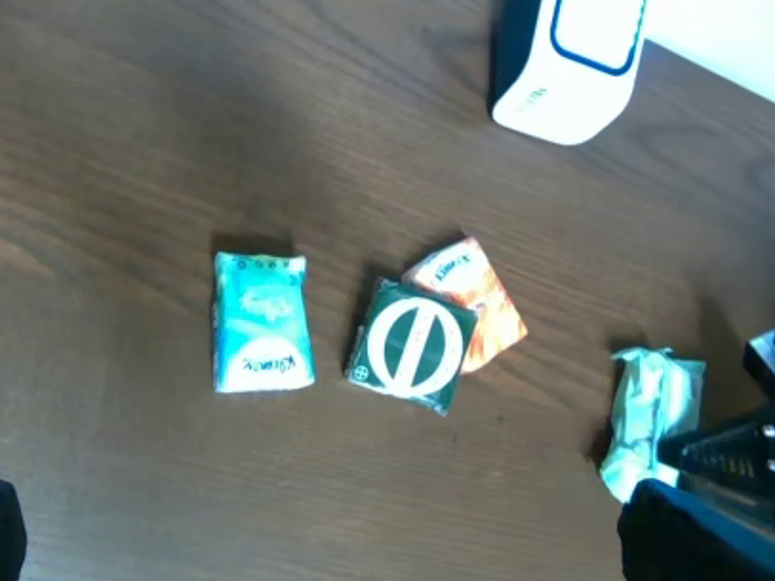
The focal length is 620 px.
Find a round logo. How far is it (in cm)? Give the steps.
Pixel: (429, 309)
Endpoints: (400, 302), (430, 393)
Size in the image = √((430 - 400)² + (393 - 302)²) = 96 px
Actual size ≈ 5.5 cm
Distance = focal length × actual size / size in the image = 620 × 5.5 / 96 = 35.5 cm
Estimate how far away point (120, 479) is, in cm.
32.2
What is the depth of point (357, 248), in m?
0.400
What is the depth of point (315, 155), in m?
0.404
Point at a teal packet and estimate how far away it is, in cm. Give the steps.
Pixel: (263, 343)
Endpoints: (264, 256), (264, 389)
Size in the image = 389 - 256 = 133 px
Actual size ≈ 7.2 cm
Distance = focal length × actual size / size in the image = 620 × 7.2 / 133 = 33.6 cm
